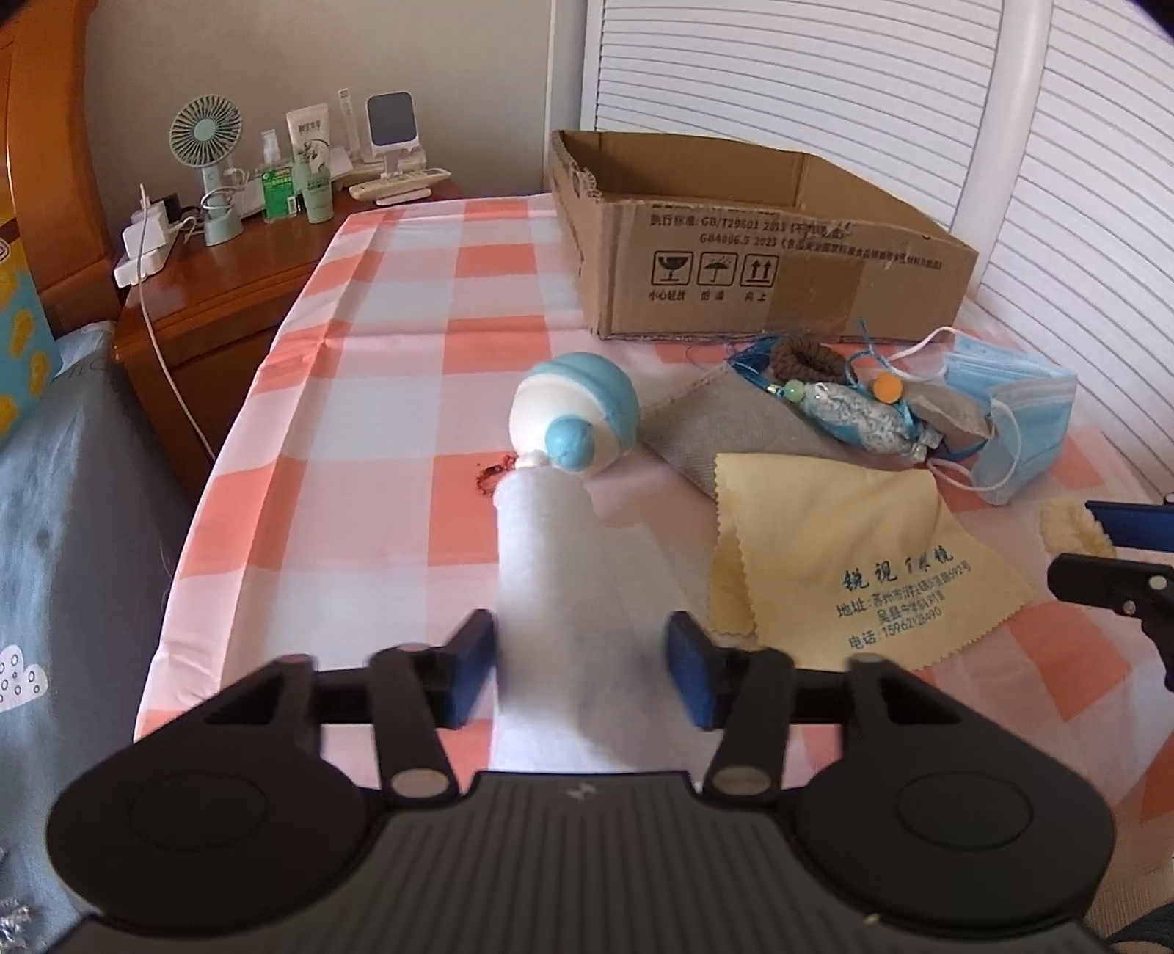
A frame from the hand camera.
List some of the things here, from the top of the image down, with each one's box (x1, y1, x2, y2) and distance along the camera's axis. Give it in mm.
white phone stand: [366, 91, 426, 178], 566 mm
small green fan: [169, 95, 243, 246], 455 mm
white tube: [287, 103, 331, 172], 479 mm
green bottle: [259, 130, 299, 223], 558 mm
cardboard box: [550, 131, 977, 341], 238 mm
green bottle: [295, 139, 334, 224], 522 mm
blue face mask: [929, 331, 1078, 506], 211 mm
brown hair tie: [770, 335, 847, 384], 263 mm
blue and white ball: [509, 352, 639, 476], 183 mm
gray cloth: [639, 363, 894, 498], 226 mm
gray cloth: [903, 382, 993, 454], 194 mm
brown hair tie: [475, 453, 517, 496], 213 mm
yellow cleaning cloth: [710, 454, 1032, 670], 176 mm

